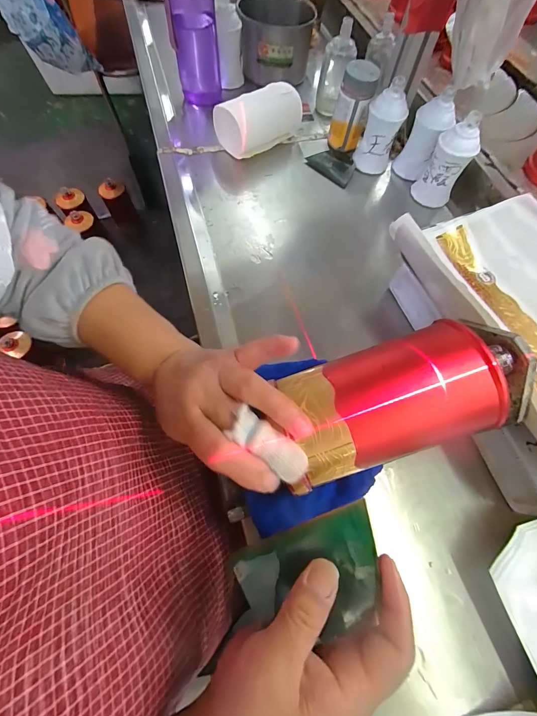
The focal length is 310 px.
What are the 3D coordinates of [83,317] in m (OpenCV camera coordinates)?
(-0.155, -0.036, 0.259)

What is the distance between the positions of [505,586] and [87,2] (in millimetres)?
2026

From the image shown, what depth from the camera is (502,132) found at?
0.502 m

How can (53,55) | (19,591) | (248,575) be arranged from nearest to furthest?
(19,591) → (248,575) → (53,55)

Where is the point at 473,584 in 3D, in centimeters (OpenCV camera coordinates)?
(19.8, 21.7, 30.4)

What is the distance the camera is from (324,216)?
2.026 feet

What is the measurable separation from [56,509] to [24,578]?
0.095 ft

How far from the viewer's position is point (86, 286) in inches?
10.21

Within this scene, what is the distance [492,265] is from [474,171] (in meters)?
0.262

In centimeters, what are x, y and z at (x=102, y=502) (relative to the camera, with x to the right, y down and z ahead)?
(-10.4, 9.0, 20.0)

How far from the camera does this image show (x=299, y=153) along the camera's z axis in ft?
1.712

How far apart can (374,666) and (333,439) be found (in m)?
0.114

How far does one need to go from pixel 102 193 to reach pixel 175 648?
1.200m

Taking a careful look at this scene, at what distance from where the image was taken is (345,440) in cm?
21.0

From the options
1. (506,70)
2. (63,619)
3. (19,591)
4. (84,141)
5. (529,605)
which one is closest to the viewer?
(19,591)

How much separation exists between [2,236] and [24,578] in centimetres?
23.1

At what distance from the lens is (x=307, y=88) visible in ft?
1.942

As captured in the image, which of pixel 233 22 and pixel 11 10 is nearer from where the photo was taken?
pixel 233 22

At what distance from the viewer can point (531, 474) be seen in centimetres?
27.8

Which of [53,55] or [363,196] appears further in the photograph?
[53,55]

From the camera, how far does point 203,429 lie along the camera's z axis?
0.630 feet

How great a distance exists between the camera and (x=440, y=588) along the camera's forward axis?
0.281m

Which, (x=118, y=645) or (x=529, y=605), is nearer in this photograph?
(x=118, y=645)
